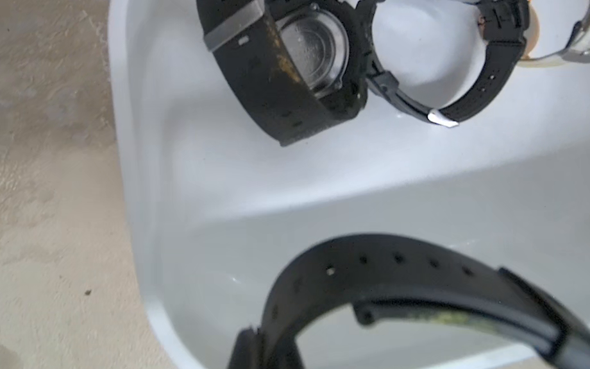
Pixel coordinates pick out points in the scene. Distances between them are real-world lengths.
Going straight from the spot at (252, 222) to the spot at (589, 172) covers 7 inches.
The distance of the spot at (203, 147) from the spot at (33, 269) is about 3 inches.
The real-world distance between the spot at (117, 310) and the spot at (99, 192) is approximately 2 inches.
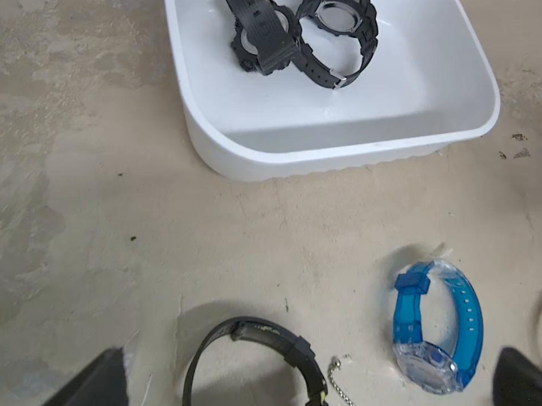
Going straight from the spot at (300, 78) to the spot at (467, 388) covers 10 inches.
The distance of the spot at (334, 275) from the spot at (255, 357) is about 3 inches.
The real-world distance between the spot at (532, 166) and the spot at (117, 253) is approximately 15 inches.
